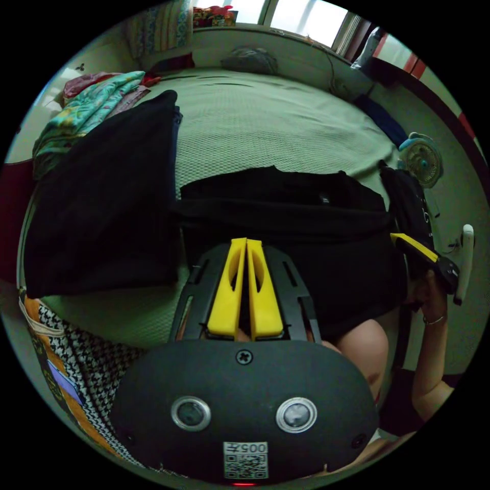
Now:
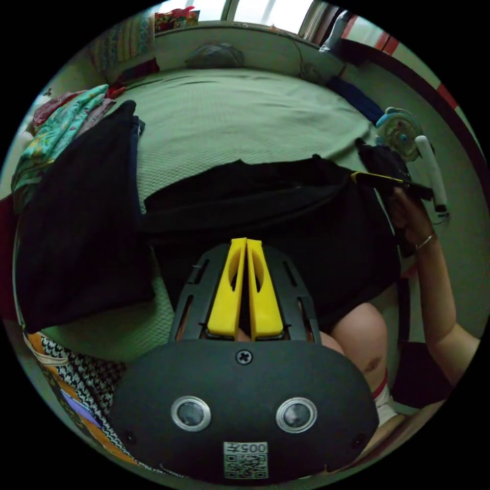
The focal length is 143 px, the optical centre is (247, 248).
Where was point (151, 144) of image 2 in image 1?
[189, 136]
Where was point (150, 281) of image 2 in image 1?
[175, 266]
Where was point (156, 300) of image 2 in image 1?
[177, 286]
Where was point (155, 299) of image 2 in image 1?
[177, 285]
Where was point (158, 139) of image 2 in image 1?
[196, 133]
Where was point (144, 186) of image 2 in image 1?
[180, 175]
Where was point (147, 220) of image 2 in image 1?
[182, 205]
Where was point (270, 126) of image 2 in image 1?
[302, 138]
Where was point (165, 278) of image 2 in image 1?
[189, 265]
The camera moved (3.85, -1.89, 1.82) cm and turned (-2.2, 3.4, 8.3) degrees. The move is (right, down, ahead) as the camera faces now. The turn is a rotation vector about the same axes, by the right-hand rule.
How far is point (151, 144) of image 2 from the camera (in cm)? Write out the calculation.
In image 1: (189, 136)
Lens distortion: too large to triangulate
Depth ≈ 31.7 cm
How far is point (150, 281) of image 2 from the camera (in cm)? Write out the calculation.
In image 1: (175, 266)
Lens distortion: too large to triangulate
Depth ≈ 25.3 cm
